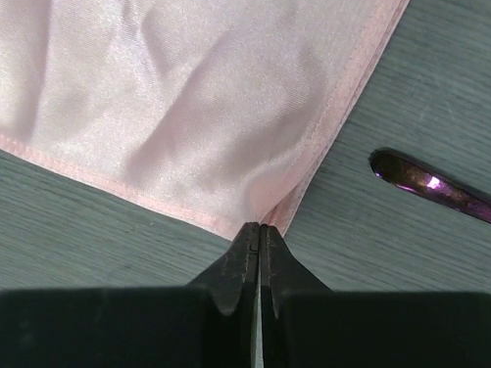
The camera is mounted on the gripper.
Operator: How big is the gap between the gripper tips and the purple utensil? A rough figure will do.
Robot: Roughly 6 centimetres.
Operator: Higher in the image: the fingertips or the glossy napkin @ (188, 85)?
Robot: The glossy napkin @ (188, 85).
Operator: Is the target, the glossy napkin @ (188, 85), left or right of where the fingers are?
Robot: Left.
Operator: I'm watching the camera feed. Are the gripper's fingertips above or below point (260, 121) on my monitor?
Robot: Below.
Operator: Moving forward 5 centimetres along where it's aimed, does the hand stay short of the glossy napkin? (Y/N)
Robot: N.
